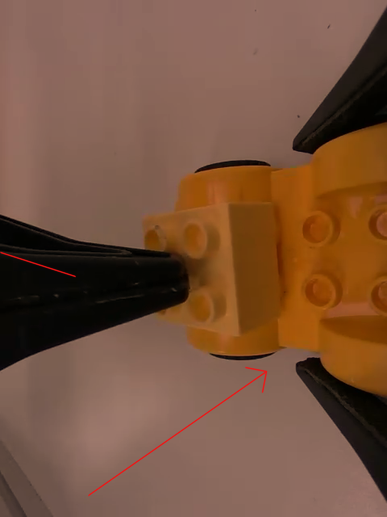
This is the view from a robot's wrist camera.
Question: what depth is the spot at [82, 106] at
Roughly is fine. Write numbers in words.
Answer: twenty centimetres

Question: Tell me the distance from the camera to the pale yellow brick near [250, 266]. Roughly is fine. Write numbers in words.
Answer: eight centimetres

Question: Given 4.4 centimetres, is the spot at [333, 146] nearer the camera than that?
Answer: no

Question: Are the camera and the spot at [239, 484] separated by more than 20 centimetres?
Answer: no

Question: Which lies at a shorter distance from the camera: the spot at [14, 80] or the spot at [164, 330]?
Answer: the spot at [164, 330]

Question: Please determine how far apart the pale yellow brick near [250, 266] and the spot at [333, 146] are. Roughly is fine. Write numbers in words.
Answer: three centimetres

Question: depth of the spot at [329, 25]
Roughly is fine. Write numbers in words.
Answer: ten centimetres

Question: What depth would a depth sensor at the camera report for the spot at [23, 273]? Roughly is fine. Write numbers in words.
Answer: six centimetres

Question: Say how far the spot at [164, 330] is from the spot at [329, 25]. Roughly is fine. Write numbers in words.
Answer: fourteen centimetres

